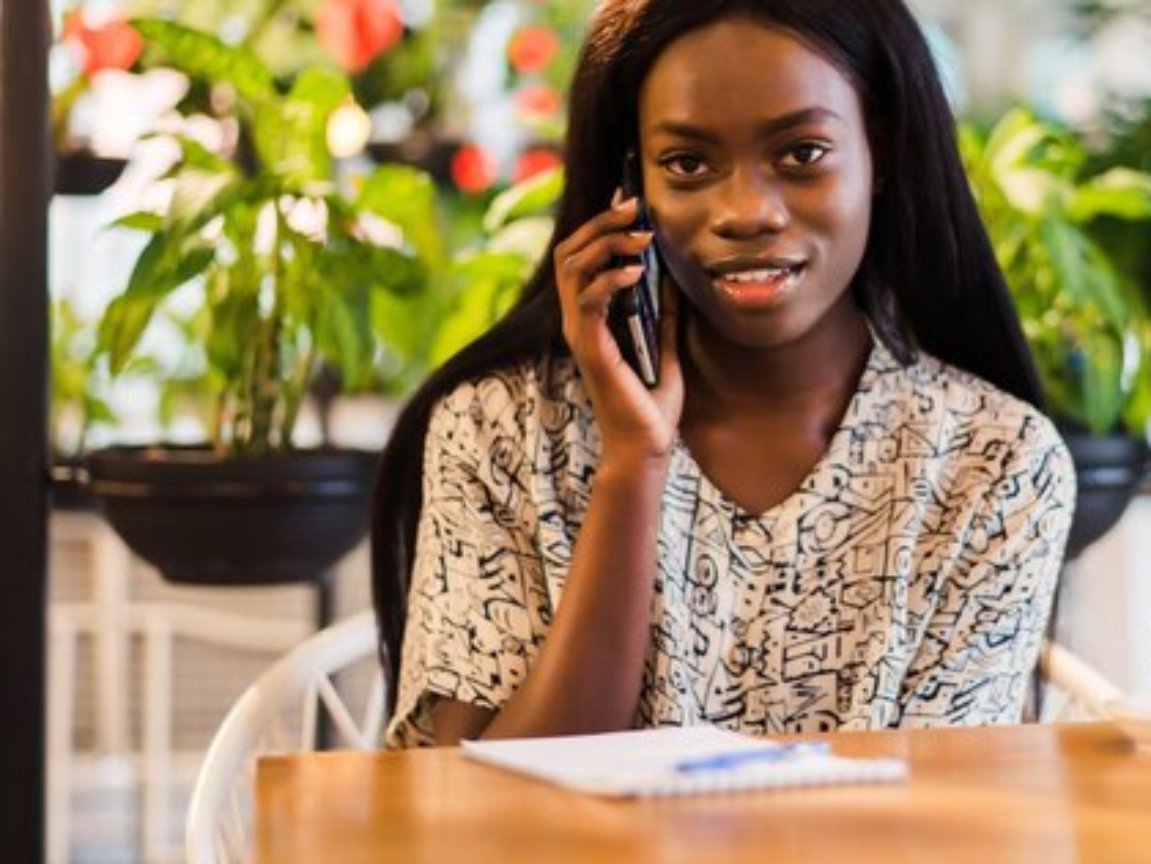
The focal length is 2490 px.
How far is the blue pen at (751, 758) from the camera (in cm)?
119.8
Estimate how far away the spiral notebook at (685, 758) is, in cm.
120.5
